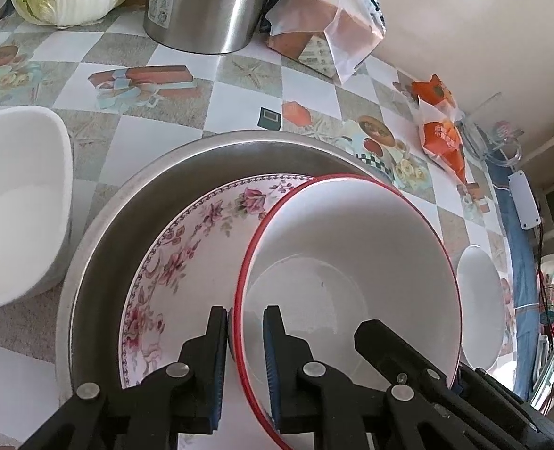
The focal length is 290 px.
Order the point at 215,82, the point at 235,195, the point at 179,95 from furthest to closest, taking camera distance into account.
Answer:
the point at 215,82 → the point at 179,95 → the point at 235,195

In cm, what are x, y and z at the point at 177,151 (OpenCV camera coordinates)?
(-4.8, -3.7, 13.3)

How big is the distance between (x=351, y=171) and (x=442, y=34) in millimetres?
399

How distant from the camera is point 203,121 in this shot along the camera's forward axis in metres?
0.217

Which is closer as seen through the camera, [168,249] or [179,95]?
[168,249]

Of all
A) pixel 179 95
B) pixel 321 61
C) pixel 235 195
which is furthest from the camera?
pixel 321 61

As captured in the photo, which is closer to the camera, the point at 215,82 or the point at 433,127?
the point at 215,82

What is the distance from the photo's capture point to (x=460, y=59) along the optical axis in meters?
0.375

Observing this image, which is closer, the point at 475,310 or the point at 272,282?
the point at 272,282

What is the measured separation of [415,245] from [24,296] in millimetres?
183

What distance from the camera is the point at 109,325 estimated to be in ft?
0.315

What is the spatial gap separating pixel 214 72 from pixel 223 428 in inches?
11.02

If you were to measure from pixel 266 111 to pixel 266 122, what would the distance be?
0.014m

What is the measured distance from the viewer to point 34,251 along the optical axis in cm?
13.3

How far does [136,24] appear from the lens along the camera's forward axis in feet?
0.777

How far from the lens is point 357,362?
14.8 centimetres

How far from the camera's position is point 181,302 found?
129mm

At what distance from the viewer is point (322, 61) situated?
0.286 m

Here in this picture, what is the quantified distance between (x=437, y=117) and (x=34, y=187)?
1.394ft

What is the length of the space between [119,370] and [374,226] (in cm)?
13.3

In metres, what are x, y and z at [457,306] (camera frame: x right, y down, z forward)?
(0.091, 0.038, 0.119)

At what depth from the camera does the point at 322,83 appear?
11.78 inches

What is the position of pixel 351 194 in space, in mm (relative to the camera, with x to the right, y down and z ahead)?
(32, -13, 120)
